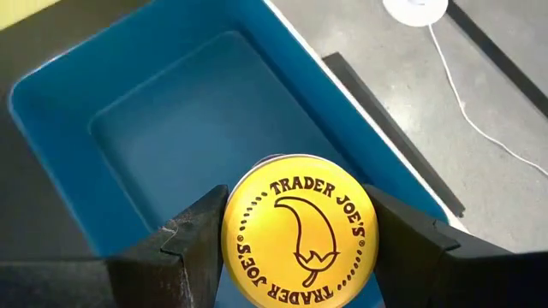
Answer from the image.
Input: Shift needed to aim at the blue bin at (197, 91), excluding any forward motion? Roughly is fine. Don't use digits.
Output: left by eight centimetres, then up by two centimetres
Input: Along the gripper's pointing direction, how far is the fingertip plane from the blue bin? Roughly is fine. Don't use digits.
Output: sixteen centimetres
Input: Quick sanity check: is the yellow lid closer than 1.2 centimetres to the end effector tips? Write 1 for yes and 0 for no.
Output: 0
